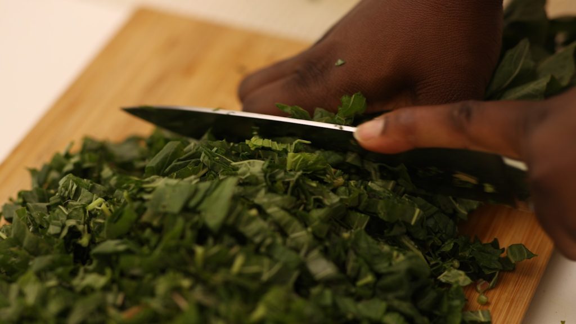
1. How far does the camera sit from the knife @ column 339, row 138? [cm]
Maybe 33.5 centimeters.
